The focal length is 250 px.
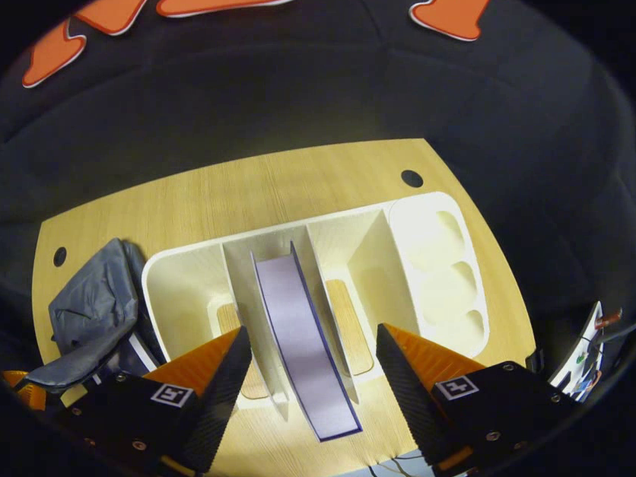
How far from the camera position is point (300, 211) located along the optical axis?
459mm

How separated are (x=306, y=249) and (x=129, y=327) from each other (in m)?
0.288

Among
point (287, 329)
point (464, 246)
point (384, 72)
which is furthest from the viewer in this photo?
point (384, 72)

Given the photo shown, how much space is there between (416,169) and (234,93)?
1.512 feet

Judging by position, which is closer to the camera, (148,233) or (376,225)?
(376,225)

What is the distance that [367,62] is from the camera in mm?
289

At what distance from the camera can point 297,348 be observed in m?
0.137

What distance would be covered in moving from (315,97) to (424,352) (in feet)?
1.418

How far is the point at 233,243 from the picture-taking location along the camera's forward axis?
0.222 meters

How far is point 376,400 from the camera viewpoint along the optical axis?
308 mm

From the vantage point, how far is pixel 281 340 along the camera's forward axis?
0.138 m

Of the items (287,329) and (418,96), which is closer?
(287,329)

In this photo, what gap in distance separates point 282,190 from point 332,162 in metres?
0.147

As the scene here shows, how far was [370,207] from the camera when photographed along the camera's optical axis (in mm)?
250

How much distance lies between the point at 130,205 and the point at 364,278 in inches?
19.75

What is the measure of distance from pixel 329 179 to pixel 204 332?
1.337 feet

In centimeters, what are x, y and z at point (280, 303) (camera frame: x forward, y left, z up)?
(15.0, 2.4, -4.7)

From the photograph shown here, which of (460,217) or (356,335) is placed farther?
(356,335)

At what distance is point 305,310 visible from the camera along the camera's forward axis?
0.492 feet

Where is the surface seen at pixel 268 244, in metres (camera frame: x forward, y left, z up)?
(0.241, 0.049, -0.007)

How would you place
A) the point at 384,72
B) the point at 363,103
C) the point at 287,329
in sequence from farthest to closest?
the point at 363,103 > the point at 384,72 > the point at 287,329

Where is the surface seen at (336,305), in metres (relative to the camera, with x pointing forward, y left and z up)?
(0.383, -0.031, -0.124)

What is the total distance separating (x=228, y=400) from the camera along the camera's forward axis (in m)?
0.085
